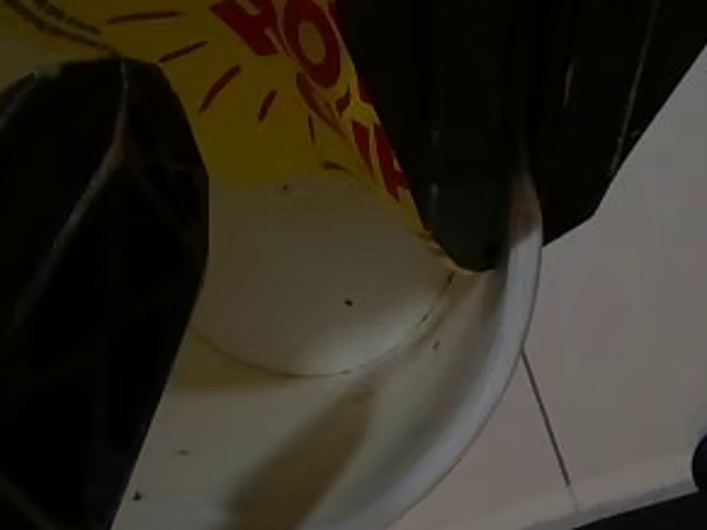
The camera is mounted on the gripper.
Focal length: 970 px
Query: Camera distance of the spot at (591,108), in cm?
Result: 7.7cm.
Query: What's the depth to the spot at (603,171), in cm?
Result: 8.3cm.
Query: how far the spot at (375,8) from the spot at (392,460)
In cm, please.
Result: 5.6cm.
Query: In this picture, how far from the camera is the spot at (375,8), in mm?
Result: 73mm.
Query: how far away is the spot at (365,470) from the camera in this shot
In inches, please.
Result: 4.5in.
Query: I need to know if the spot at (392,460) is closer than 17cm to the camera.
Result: Yes.
